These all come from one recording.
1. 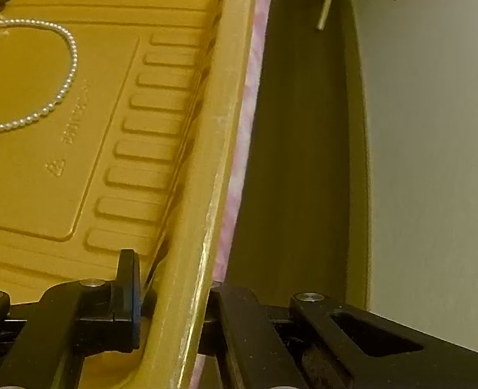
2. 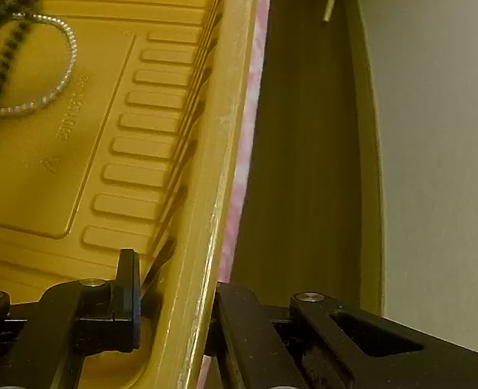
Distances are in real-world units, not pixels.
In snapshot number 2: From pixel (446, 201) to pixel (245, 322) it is 1.2 meters.
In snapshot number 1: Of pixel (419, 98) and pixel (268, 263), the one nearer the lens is pixel (268, 263).
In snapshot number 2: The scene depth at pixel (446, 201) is 1.2 meters.
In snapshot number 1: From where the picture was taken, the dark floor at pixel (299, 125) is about 1.5 meters away.
